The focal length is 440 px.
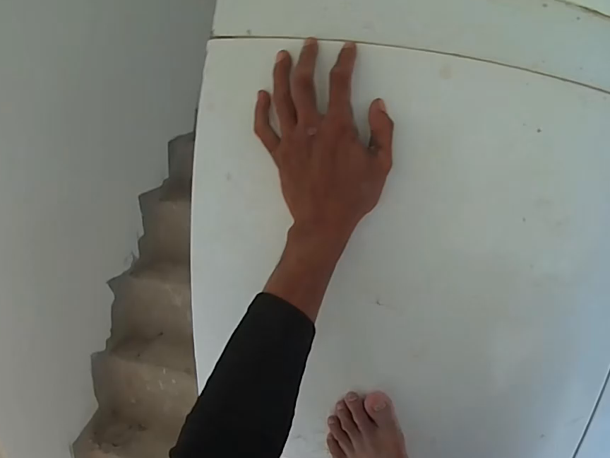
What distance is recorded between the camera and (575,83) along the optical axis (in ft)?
1.133

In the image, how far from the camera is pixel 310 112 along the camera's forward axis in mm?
382

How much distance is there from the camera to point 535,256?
0.389 metres

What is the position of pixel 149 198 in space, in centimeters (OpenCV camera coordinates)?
(-64.2, -13.7, 170.8)

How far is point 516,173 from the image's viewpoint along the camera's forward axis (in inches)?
14.85

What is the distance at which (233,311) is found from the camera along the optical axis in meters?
0.474

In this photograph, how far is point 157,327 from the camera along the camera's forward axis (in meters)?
1.573

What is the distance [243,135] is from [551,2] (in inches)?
13.13

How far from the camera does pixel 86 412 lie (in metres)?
1.313

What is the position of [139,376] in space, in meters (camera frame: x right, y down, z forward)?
(-0.642, 0.518, 1.481)

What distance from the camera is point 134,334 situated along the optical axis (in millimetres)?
1529

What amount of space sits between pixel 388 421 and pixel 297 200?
0.263 m

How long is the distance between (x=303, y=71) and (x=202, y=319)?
291mm

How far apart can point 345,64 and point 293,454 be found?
458 millimetres

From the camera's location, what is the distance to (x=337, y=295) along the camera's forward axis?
45.0 centimetres

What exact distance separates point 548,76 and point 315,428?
47.1 centimetres

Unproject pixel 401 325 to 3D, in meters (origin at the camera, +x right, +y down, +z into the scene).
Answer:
(0.100, 0.100, 0.439)
